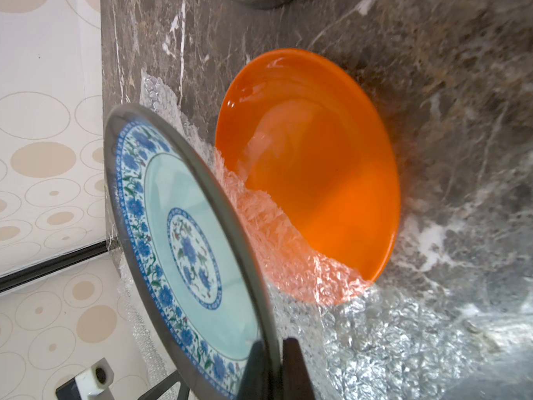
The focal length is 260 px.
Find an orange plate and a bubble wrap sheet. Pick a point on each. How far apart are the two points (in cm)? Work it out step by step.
Orange plate: pixel (303, 141), depth ≈ 16.1 cm
Bubble wrap sheet: pixel (386, 353), depth ≈ 17.1 cm
Gap in the image plane ≈ 13.8 cm
Depth gap = 17.1 - 16.1 = 1.0 cm
Total distance = √(gap in the image plane² + depth gap²) = √(13.8² + 1.0²) = 13.8 cm
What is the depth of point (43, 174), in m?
0.57
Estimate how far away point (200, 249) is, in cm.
12.6
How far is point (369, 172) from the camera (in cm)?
13.0
